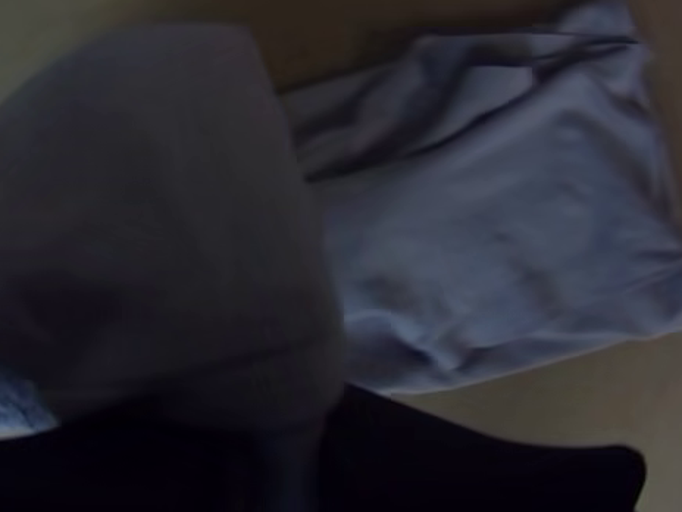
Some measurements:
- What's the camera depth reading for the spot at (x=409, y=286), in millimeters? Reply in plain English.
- I'd say 250 mm.
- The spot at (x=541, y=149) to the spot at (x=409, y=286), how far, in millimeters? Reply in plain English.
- ~101 mm
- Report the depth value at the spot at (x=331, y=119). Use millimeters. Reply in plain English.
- That's 240 mm.
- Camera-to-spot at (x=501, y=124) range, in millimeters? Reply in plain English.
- The spot at (x=501, y=124) sits about 243 mm away.
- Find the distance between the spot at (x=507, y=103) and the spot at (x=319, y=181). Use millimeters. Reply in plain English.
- Best guess: 105 mm.
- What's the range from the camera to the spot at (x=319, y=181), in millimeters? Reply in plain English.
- Around 238 mm.
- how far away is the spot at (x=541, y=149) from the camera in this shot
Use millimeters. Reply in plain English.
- I'd say 249 mm.
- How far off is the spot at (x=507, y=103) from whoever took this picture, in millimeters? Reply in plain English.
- Approximately 243 mm.
